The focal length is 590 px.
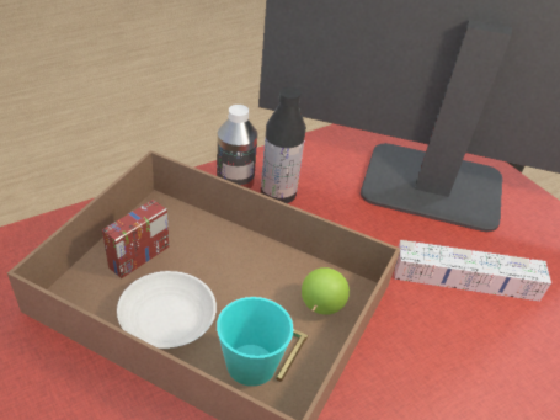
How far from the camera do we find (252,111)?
2773 mm

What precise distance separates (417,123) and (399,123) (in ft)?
0.091

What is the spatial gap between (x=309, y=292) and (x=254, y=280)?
0.325ft

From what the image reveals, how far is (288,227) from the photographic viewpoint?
85.6 cm

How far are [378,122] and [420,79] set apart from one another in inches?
3.73

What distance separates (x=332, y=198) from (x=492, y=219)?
248mm

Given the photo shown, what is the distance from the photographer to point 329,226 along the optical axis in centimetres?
81.9

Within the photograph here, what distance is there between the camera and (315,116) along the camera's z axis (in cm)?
99.2

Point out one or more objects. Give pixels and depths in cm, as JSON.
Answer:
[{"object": "hex key", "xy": [292, 354], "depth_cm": 72.3}, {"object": "bottle", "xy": [283, 148], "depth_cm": 88.0}, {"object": "cup", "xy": [254, 338], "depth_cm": 72.6}]

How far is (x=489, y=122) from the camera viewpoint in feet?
3.015

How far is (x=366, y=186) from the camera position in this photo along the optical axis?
98.9 centimetres

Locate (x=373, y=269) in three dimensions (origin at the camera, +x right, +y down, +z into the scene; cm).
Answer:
(12.9, 8.3, 82.6)

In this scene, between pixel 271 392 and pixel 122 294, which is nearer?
pixel 271 392

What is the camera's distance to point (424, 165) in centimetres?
96.3

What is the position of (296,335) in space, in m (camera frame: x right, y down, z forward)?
(0.021, 0.161, 0.749)

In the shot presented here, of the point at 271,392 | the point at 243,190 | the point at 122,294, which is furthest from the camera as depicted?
the point at 243,190

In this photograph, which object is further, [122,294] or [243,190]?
[243,190]

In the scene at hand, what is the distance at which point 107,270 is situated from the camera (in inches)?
31.82
